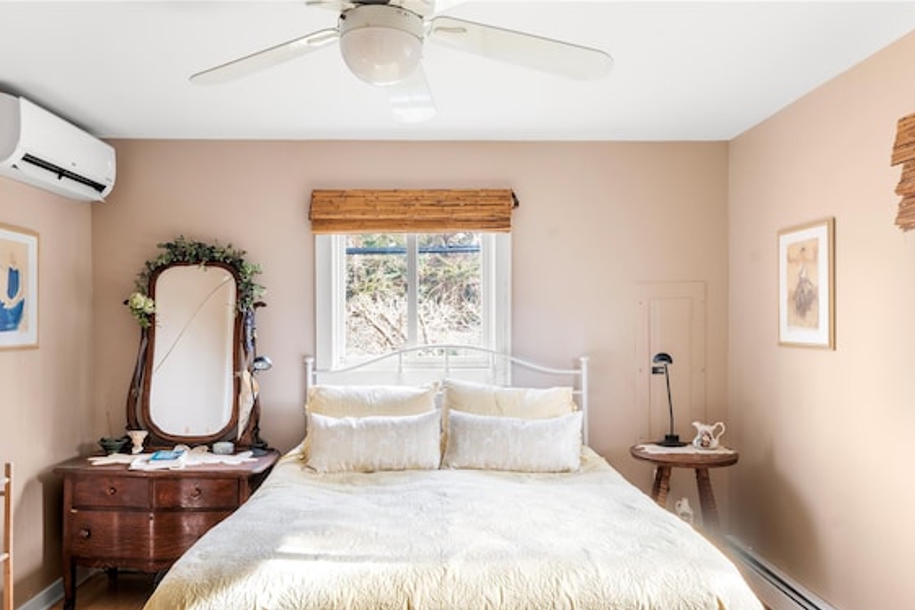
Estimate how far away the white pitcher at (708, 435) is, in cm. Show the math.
Opposite edges: (692, 427), (725, 427)
Real size: about 17.4 cm
Size in pixels = 725 - 692 = 33 px
Focal length: about 670 px
Distance = focal length * real size / size in pixels = 670 * 17.4 / 33 = 353.3 cm
